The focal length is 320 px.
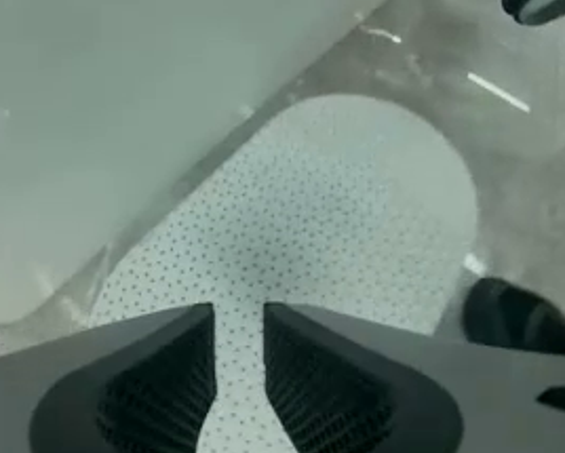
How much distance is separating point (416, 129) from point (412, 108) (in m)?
0.057

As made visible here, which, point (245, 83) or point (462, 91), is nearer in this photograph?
point (245, 83)

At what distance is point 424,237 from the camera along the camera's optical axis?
467 millimetres

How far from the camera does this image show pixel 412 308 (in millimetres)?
426

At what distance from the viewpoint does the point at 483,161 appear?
53.7 centimetres

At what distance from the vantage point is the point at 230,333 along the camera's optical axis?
1.306 feet

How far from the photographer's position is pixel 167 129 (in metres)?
0.377

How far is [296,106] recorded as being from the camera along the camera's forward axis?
55.1cm

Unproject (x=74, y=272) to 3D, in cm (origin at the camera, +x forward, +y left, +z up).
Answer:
(40.3, 28.7, -7.8)

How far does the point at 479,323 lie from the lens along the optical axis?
398 mm

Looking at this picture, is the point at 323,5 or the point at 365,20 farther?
the point at 365,20

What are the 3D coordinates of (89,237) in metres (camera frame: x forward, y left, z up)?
(0.384, 0.253, -0.024)

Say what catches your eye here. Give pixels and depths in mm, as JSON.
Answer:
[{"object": "mat", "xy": [302, 218], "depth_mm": 466}]

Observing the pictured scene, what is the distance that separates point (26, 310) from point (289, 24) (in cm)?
58.8

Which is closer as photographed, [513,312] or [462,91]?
[513,312]

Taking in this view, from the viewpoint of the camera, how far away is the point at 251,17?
1.191 ft

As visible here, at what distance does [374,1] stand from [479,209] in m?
0.574

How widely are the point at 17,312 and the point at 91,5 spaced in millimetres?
402
